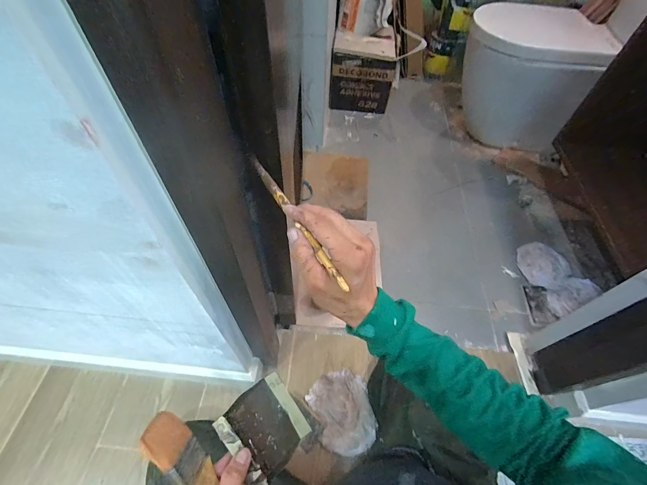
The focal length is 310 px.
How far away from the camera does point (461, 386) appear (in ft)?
1.030

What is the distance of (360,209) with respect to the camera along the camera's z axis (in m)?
1.136

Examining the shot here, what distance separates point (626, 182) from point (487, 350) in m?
0.690

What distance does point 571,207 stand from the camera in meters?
1.178

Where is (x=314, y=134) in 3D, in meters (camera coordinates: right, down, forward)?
(-0.038, -0.447, 1.285)

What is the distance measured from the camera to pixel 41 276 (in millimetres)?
391

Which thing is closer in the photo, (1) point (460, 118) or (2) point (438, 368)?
(2) point (438, 368)

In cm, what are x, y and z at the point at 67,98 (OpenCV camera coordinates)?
(-15.3, -8.7, 18.6)

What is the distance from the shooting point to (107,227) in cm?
28.6

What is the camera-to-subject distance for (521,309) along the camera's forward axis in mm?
964

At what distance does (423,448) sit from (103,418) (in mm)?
726

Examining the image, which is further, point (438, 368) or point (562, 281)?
point (562, 281)

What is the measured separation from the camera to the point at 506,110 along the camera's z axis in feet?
4.056

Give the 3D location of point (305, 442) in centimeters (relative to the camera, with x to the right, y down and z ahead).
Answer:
(-4.3, 46.5, 72.3)

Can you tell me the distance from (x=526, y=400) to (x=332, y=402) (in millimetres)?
516

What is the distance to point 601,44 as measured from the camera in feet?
3.462

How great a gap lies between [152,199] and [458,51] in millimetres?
1741

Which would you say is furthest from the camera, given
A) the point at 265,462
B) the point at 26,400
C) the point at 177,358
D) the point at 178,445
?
the point at 26,400

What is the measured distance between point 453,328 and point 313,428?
48.2 cm

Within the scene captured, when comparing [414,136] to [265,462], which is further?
[414,136]

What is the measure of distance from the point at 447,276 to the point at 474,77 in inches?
32.90

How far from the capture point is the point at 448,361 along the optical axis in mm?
322

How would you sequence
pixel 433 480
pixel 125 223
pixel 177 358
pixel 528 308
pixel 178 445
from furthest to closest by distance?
pixel 528 308
pixel 177 358
pixel 433 480
pixel 178 445
pixel 125 223
